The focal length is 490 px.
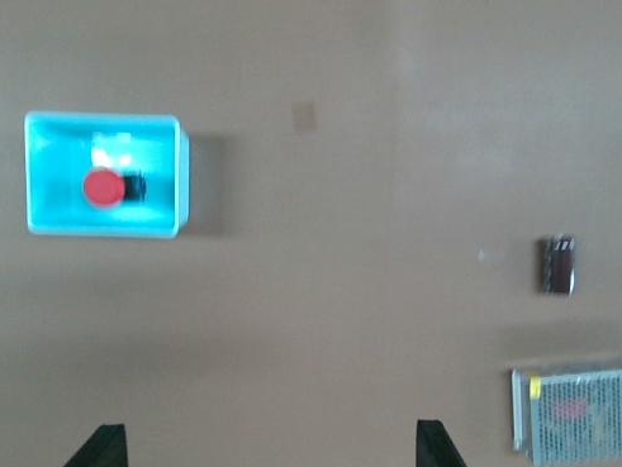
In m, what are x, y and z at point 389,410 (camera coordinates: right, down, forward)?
(0.089, 0.202, 0.553)

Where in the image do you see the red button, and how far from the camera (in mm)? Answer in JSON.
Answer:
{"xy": [103, 190], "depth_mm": 447}

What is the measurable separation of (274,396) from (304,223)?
0.654 feet

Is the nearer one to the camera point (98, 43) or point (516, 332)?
point (98, 43)

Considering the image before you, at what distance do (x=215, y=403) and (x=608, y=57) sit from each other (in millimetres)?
569

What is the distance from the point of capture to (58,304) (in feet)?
1.759

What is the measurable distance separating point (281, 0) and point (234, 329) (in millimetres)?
354

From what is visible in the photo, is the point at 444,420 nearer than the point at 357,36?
No

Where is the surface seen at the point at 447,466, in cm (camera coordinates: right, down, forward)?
(3.4, 5.8, 12.0)

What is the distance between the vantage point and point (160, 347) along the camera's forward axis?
54.2 cm

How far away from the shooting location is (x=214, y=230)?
53.3 centimetres

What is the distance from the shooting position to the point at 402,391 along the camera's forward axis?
551 mm

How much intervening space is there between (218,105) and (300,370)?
30.3 centimetres

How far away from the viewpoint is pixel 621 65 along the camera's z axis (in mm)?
527

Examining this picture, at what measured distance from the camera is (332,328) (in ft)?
1.784

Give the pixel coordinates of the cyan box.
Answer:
(170, 179)

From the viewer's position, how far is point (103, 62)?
0.516 metres

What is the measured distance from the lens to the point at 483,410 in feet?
1.820
